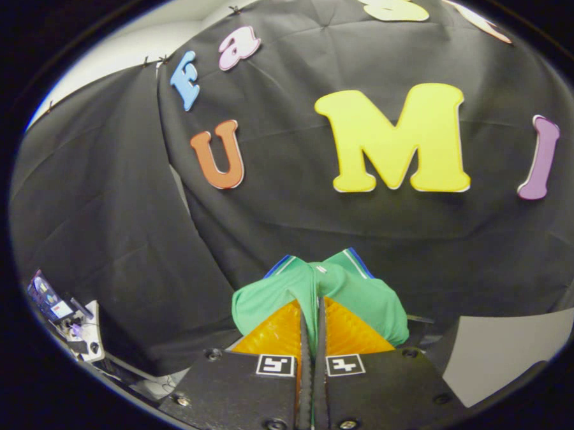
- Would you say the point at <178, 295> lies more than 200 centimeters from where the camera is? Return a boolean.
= False
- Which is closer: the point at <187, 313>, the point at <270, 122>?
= point at <270, 122>
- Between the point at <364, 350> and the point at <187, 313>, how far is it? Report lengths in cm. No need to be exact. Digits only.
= 135
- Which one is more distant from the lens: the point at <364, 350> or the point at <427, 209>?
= point at <427, 209>
